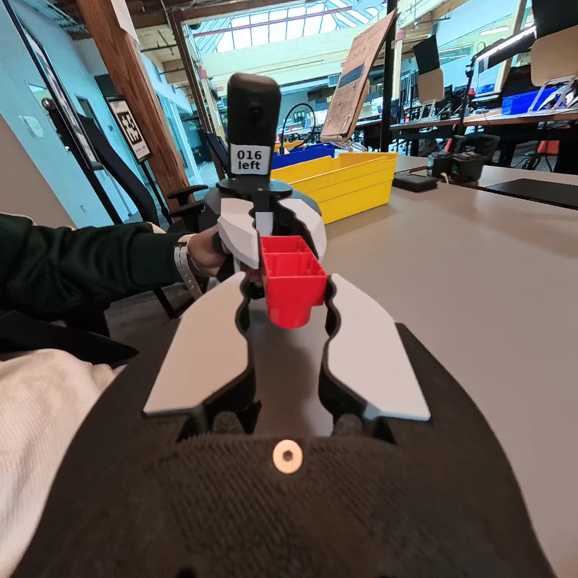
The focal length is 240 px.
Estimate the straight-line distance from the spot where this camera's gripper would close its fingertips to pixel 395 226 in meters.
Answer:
0.380

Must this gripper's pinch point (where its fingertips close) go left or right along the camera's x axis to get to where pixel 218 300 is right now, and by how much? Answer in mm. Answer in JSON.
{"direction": "left", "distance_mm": 30}

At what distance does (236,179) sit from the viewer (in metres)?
0.248

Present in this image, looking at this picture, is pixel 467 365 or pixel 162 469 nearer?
pixel 162 469

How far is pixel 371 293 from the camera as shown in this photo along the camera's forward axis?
11.79 inches

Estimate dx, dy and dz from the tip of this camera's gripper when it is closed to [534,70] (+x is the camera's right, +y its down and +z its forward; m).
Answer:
(1.448, -1.279, 1.284)

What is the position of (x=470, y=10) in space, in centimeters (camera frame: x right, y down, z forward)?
(366.9, -562.3, 488.9)

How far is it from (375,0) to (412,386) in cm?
710.3

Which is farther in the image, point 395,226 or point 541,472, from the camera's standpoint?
point 395,226

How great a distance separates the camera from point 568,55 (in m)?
1.262

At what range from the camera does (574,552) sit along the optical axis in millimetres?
113

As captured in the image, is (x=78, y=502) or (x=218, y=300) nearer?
(x=78, y=502)

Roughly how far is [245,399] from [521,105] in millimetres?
2516

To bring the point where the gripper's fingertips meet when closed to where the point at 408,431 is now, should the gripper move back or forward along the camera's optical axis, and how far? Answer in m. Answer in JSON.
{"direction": "back", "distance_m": 0.086}

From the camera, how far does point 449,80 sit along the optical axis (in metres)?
4.900

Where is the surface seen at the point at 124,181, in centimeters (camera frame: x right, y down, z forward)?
(-63.1, -41.0, 92.8)

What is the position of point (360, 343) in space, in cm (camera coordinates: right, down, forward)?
(2.5, 1.9, 8.4)

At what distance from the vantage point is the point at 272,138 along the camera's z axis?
230mm

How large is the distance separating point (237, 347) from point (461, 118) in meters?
2.532

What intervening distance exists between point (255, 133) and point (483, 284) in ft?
0.965

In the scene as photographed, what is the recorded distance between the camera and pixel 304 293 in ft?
0.414

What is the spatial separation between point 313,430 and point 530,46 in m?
2.514

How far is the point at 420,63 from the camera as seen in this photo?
2177 millimetres

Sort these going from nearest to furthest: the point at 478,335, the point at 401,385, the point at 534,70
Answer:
the point at 401,385 → the point at 478,335 → the point at 534,70

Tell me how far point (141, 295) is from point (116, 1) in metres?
1.745

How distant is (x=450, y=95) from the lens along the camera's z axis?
243.2cm

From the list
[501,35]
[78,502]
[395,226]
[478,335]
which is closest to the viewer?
[78,502]
